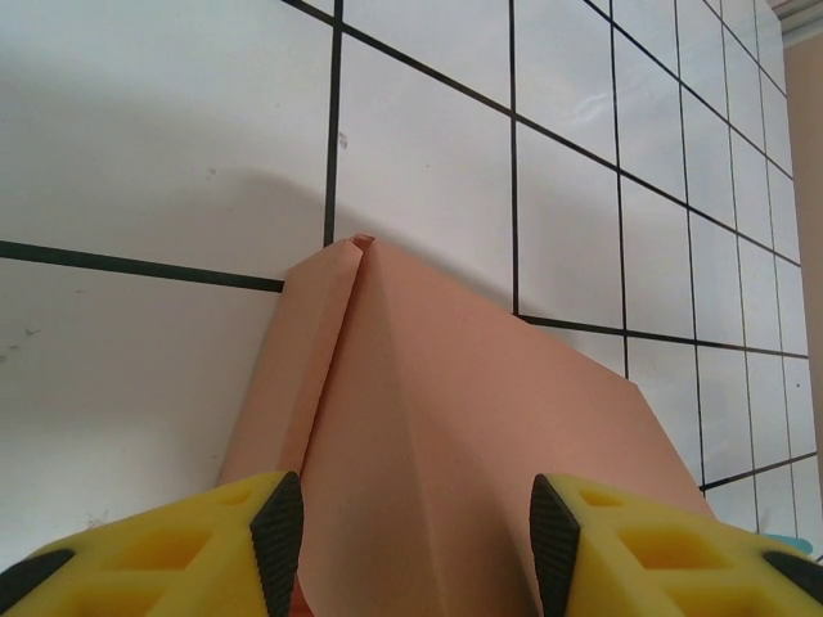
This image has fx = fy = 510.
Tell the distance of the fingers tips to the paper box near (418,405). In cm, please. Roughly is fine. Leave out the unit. 2
